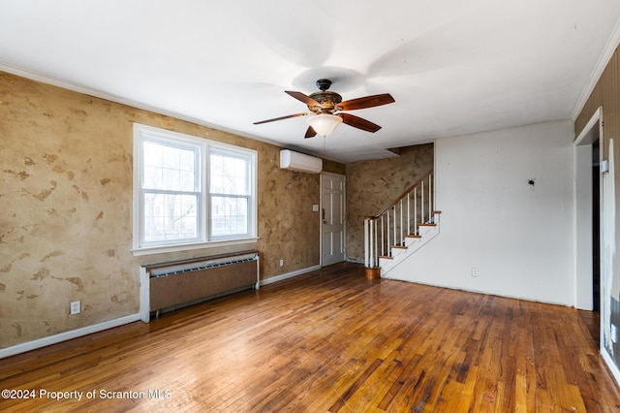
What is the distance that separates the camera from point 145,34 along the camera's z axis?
6.38 ft

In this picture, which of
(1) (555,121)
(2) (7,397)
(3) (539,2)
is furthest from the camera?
(1) (555,121)

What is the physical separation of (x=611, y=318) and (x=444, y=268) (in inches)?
96.6

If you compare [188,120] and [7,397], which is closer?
[7,397]

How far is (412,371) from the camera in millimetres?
2225

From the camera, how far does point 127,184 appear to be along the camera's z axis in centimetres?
322

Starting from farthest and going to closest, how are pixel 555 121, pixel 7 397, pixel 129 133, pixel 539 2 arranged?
pixel 555 121 > pixel 129 133 > pixel 7 397 > pixel 539 2

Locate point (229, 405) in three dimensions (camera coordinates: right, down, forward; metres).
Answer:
(-0.53, 1.31, 1.84)

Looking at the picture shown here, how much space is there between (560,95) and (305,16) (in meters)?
2.99

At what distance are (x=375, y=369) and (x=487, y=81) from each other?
2.81m

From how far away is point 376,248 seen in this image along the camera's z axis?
18.1ft

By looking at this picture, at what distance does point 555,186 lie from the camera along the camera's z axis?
387cm

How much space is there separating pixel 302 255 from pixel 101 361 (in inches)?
146

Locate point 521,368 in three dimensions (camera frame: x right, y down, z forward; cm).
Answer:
(172, 132, 227)

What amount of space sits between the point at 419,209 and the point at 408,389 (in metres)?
4.48

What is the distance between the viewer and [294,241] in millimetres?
5527

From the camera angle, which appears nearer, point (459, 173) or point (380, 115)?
point (380, 115)

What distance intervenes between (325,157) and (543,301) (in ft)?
15.0

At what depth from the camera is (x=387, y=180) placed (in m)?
6.45

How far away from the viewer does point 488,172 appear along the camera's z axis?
4355 millimetres

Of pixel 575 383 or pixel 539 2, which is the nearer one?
pixel 539 2

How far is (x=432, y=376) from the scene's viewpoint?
2.16 metres

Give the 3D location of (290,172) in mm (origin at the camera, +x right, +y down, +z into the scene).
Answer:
(-385, -667, 5406)
